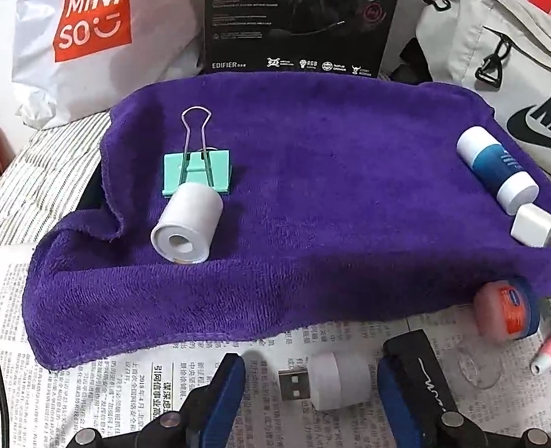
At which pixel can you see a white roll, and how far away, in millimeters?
(188, 224), 132 millimeters

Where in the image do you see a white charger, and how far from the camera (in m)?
(534, 225), 0.148 m

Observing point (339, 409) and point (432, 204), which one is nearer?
point (339, 409)

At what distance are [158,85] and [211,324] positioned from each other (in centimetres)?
22.1

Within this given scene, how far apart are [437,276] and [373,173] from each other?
0.339 feet

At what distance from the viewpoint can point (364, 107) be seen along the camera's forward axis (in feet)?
0.856

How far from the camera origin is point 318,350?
12.5 cm

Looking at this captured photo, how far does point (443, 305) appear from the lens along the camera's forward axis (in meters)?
0.136

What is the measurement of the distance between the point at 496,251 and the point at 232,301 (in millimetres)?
125

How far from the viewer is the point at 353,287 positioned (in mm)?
117

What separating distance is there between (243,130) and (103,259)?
0.489ft

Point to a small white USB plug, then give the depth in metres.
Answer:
(326, 381), 0.098 metres

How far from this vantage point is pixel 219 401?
81mm

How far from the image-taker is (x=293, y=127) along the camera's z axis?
0.241 m

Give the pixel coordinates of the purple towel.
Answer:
(316, 217)

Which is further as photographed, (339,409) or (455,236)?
(455,236)

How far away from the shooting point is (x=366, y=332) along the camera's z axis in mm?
130

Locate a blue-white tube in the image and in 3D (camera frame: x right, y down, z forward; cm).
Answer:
(496,170), at (16.3, -5.0, 18.4)

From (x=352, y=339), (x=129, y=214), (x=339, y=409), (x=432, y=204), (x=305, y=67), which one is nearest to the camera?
(x=339, y=409)

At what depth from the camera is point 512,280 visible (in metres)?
0.126

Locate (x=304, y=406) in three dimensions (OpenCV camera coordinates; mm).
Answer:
(10, 74, 107)

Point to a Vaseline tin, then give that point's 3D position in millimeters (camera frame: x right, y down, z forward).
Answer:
[509,308], at (118, 38, 116)

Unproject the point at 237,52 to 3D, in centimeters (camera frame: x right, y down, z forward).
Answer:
(-5.0, -20.5, 31.8)
